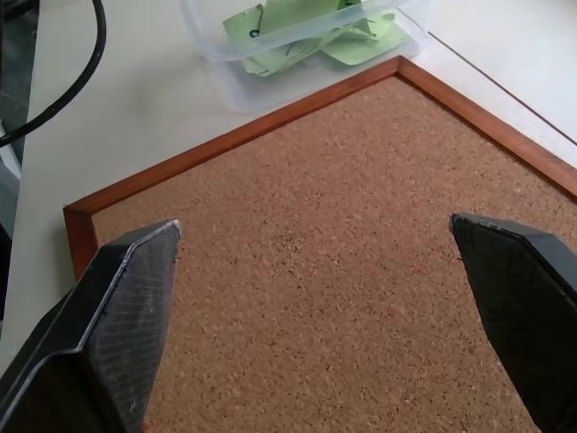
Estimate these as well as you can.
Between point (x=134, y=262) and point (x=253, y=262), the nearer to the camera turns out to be point (x=134, y=262).
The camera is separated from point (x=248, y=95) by 33.0 cm.
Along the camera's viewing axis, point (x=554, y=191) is 23.1 cm out.
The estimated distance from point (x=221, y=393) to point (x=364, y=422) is 6.7 cm.
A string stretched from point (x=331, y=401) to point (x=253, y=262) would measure 8.6 cm.
